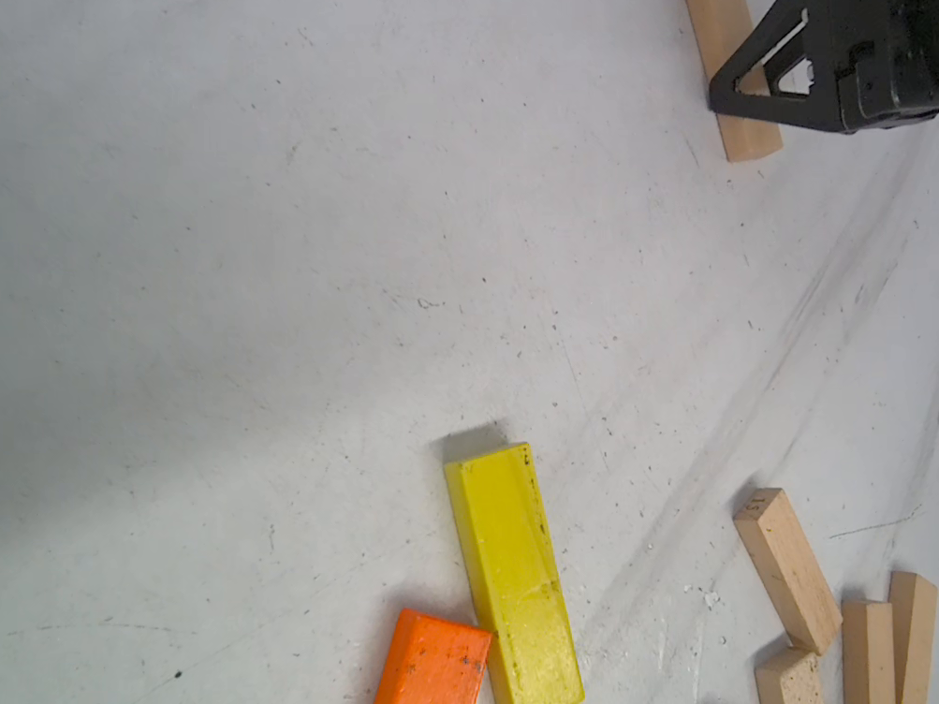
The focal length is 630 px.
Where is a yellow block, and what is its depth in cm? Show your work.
Position in the image: (493, 489)
Edges: (475, 601), (560, 582)
Span in pixels = √((560 − 475)² + (601 − 582)²) = 87 px
Physical span ≈ 3.1 cm
Distance from the camera = focal length × physical span / span in pixels = 630 × 3.1 / 87 = 22.4 cm
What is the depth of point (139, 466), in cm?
17.2
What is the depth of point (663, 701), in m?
0.26
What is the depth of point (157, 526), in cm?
17.2
